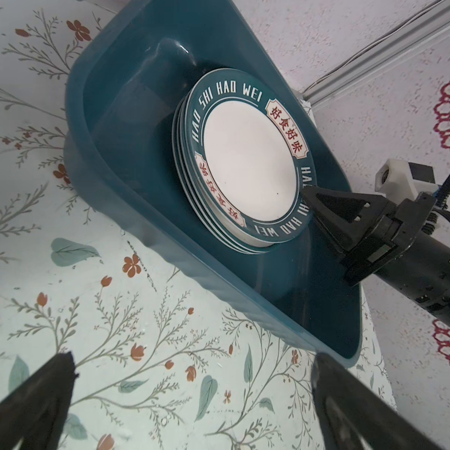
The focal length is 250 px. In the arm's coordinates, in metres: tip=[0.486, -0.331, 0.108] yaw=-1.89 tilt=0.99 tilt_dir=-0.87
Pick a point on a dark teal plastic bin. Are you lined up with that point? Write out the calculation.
Dark teal plastic bin: at (164, 41)
Where the gripper would land, going straight down: (93, 345)
Offset right in the image: about 0.032 m
Offset up in the image: about 0.269 m
Image right, in the arm's axes = (cos(yaw), sin(yaw)) = (cos(-1.89), sin(-1.89)) = (-0.314, -0.949)
Image up, in the arm's axes = (-sin(yaw), cos(yaw)) = (0.949, -0.314)
Move = offset right * image right + offset up * image up = 0.032 * (-0.314, -0.949) + 0.269 * (0.949, -0.314) = (0.245, -0.115) m
Target = tip + move = (0.486, -0.331) + (0.245, -0.115) = (0.731, -0.446) m
Distance to move = sqrt(0.245^2 + (-0.115)^2) = 0.271 m
Lined up (within 0.02 m)? 0.271 >= 0.02, so no
